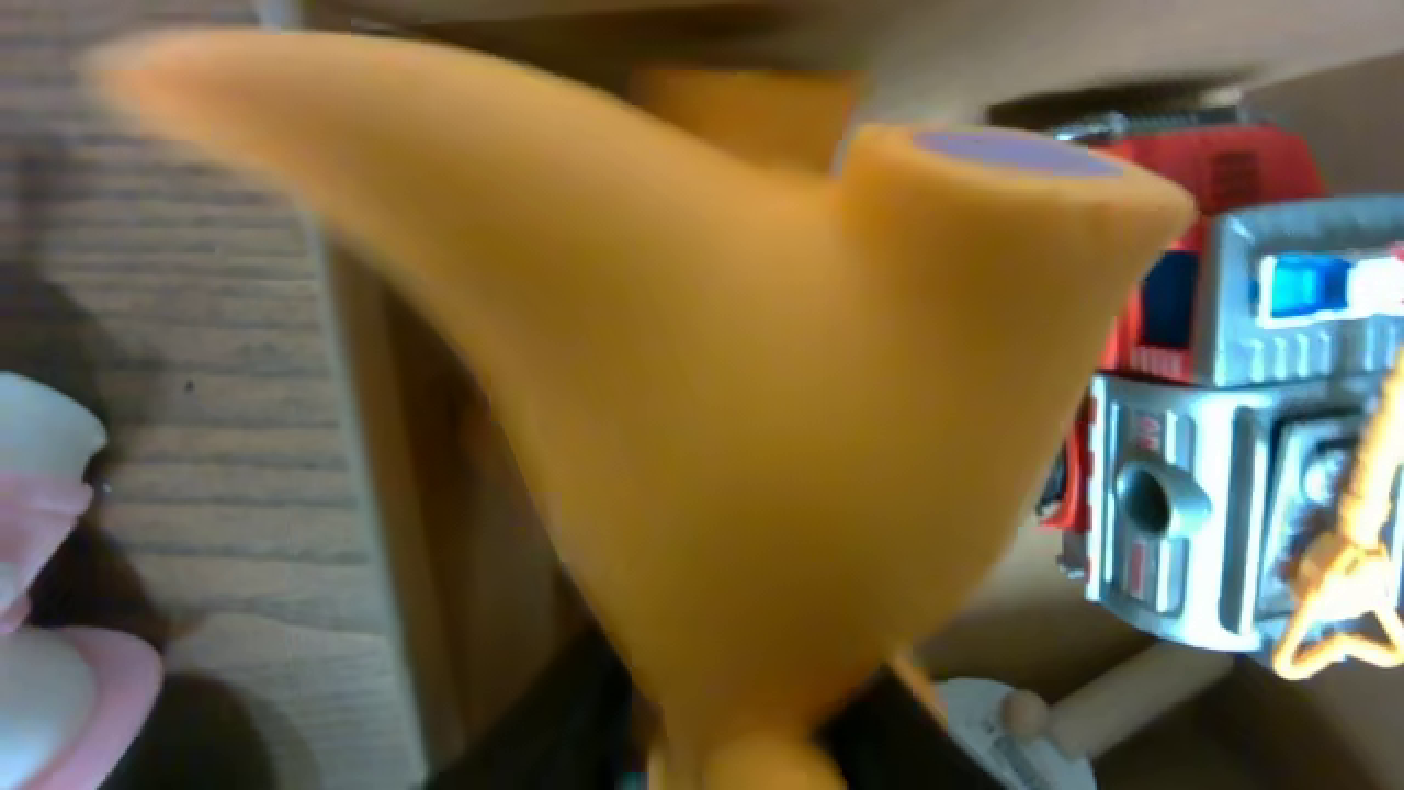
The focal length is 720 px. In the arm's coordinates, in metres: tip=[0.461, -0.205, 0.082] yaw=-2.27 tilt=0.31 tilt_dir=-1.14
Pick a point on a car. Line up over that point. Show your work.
Car: at (1251, 439)
Where the gripper would land: (700, 648)
Error right in the picture: about 0.093 m
Error up in the picture: about 0.023 m
Picture right, in the arm's axes = (cos(yaw), sin(yaw)) = (cos(-2.27), sin(-2.27)) = (-0.644, -0.765)
Picture up, in the arm's axes = (-sin(yaw), cos(yaw)) = (0.765, -0.644)
Move = error right * picture right + error up * picture up = 0.093 * (-0.644, -0.765) + 0.023 * (0.765, -0.644) = (-0.042, -0.086) m
New position = tip + move = (0.461, -0.205) + (-0.042, -0.086) = (0.419, -0.291) m
Distance to move = sqrt((-0.042)^2 + (-0.086)^2) = 0.096 m
Lined up already (within 0.02 m)? 0.096 >= 0.02, so no
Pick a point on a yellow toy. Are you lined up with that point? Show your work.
Yellow toy: at (725, 398)
Where the gripper would land: (700, 648)
Error right in the picture: about 0.000 m
Error up in the picture: about 0.038 m
Picture right, in the arm's axes = (cos(yaw), sin(yaw)) = (cos(-2.27), sin(-2.27)) = (-0.644, -0.765)
Picture up, in the arm's axes = (-sin(yaw), cos(yaw)) = (0.765, -0.644)
Move = error right * picture right + error up * picture up = 0.000 * (-0.644, -0.765) + 0.038 * (0.765, -0.644) = (0.029, -0.024) m
New position = tip + move = (0.461, -0.205) + (0.029, -0.024) = (0.490, -0.229) m
Distance to move = sqrt(0.029^2 + (-0.024)^2) = 0.038 m
Lined up (within 0.02 m)? 0.038 >= 0.02, so no
